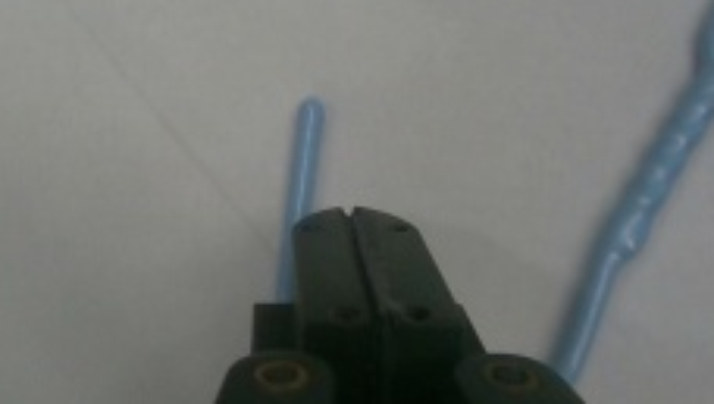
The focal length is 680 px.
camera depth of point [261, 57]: 12.2 cm.
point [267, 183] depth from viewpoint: 11.6 cm.
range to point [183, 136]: 11.9 cm.
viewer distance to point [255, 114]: 11.9 cm.
